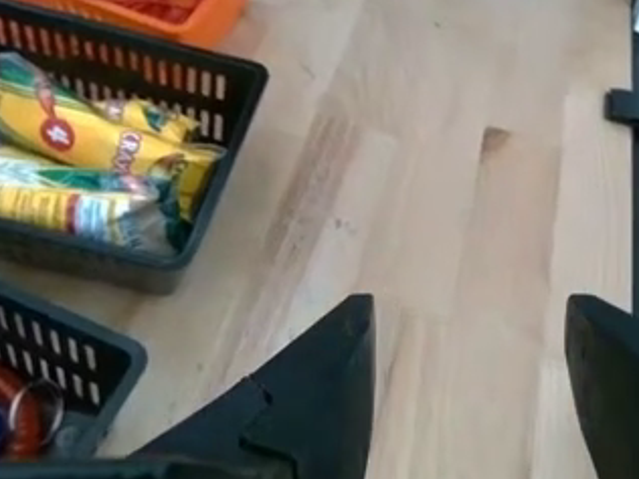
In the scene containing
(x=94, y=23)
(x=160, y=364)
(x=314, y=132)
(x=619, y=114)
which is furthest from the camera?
(x=619, y=114)

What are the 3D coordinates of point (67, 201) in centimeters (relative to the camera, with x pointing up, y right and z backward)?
(1.5, -9.0, -25.1)

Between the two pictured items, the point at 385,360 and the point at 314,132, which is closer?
the point at 385,360

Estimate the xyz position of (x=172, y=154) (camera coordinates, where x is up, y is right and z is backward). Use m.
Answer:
(0.036, -0.060, -0.284)

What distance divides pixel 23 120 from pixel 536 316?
24.3cm

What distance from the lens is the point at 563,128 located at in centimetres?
37.8

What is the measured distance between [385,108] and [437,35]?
8.0 cm

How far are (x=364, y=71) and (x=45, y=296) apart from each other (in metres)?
0.209

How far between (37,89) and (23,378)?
11.6 cm

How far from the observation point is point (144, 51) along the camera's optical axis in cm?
30.7

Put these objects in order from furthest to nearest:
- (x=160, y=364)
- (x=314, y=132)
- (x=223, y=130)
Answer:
(x=314, y=132), (x=223, y=130), (x=160, y=364)

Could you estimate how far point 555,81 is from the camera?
15.77 inches

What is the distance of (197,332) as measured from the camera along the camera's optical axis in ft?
0.946

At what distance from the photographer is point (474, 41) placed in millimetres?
413

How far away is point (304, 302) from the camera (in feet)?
0.985

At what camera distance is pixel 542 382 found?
28.9 centimetres

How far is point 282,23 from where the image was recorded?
400mm

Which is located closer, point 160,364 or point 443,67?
point 160,364

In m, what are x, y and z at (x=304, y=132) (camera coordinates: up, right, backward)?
(0.058, -0.007, -0.354)

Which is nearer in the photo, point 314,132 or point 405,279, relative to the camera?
point 405,279

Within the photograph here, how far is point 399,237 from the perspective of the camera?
0.324 metres

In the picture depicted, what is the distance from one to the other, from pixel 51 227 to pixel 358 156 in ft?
0.519

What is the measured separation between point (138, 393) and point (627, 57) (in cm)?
37.0
